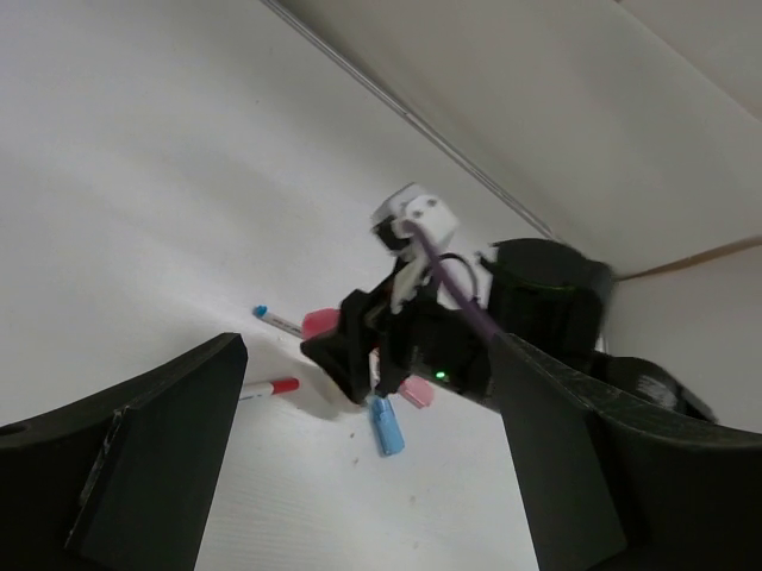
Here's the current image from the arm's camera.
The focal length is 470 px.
(1) How far does the TCP still need to travel forward to reach the level of the blue cap seen at (382, 413)? [centimetres]
Solution: 14.1
(2) is the red-white pen left of the jaws
(yes/no)
Solution: yes
(3) Where is the blue cap seen at (382, 413) left-right relative to the gripper fingers, and how far? [centimetres] Use signs: + is right.
Solution: 0.5
(4) how far forward along the approach axis is the red-white pen relative to the finger tips
[centimetres]
Solution: 13.5
